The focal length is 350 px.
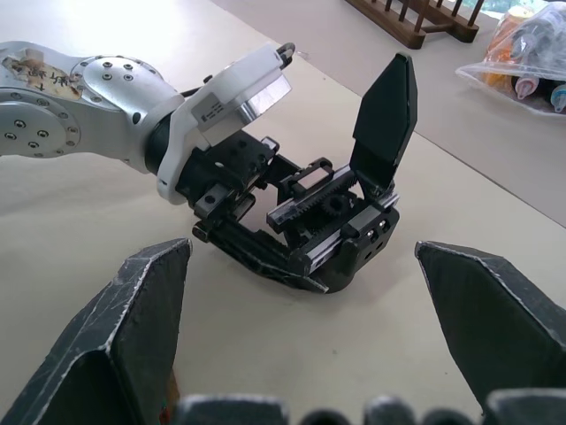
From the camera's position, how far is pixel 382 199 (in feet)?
0.629

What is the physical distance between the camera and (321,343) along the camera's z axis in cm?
19.6

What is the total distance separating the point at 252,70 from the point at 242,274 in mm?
121

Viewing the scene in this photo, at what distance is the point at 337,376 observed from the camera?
0.185m

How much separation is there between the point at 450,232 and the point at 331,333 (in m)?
0.128

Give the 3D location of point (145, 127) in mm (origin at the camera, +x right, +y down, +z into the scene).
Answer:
(-82, -48, 203)

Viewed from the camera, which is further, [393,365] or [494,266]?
[393,365]

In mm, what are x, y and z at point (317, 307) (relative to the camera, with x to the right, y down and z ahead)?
(19, 59, 210)

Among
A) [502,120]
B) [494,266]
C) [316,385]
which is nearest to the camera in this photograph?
[494,266]

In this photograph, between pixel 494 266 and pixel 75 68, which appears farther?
pixel 75 68

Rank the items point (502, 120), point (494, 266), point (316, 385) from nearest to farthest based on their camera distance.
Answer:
point (494, 266)
point (316, 385)
point (502, 120)

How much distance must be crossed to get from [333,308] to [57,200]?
8.28 inches

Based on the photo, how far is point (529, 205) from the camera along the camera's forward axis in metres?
0.292

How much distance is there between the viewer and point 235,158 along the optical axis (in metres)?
0.206

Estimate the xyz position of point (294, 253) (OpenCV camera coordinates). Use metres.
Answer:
(0.005, 0.023, 0.180)

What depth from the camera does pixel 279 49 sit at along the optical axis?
17.7cm

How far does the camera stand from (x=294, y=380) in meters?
0.181

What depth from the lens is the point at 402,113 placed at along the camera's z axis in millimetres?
161

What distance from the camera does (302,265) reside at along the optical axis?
17.7 centimetres

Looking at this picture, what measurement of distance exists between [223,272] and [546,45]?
448 millimetres

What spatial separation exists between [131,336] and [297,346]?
5.69 inches

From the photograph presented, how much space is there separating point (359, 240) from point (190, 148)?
0.104m

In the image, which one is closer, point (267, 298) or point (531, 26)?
point (267, 298)
